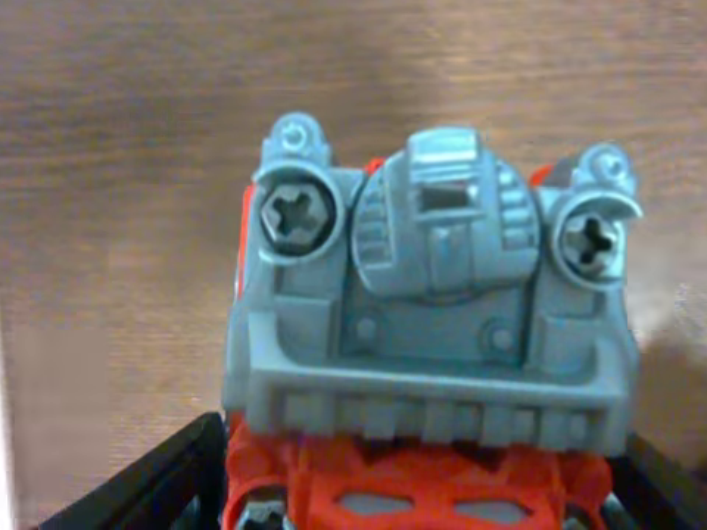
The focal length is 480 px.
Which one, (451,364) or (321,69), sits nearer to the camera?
(451,364)

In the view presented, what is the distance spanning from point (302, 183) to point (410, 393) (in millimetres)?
34

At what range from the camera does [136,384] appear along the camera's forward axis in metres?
0.20

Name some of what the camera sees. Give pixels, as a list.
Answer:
- red-and-grey plastic toy truck (427,295)

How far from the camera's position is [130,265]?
0.20 m

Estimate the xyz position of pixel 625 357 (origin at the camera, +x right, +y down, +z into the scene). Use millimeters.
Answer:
(39, 13, 66)

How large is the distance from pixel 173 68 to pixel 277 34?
0.141ft

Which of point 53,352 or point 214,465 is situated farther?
point 53,352

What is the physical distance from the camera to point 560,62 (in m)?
0.16

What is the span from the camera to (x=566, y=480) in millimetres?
74

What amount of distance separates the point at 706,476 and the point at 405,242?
0.18 m

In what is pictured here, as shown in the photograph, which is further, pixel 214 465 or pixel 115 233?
pixel 115 233

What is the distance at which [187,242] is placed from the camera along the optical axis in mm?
193

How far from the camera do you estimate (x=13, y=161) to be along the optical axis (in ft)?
0.66

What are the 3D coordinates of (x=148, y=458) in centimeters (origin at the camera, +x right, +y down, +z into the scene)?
(-3.2, 3.1, 7.8)

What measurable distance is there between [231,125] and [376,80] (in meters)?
0.06

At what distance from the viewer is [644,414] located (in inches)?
6.68

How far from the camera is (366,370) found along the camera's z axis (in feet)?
0.21
